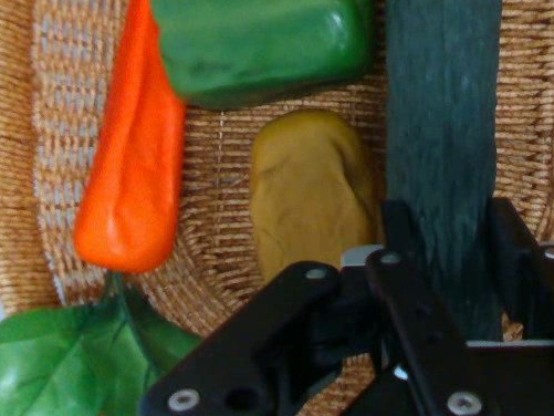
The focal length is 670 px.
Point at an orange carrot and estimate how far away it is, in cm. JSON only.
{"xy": [139, 130], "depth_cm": 26.4}
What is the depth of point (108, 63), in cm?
29.7
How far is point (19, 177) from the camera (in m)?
0.272
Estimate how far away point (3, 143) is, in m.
0.267
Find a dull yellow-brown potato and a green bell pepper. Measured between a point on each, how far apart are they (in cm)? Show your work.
Dull yellow-brown potato: at (310, 189), depth ≈ 23.5 cm
Green bell pepper: at (261, 2), depth ≈ 23.5 cm
Difference across the image ≈ 6.8 cm
Depth difference = 23.5 − 23.5 = 0.0 cm
Straight-line distance = √(difference across the image² + depth difference²) = √(6.8² + 0.0²) = 6.8 cm
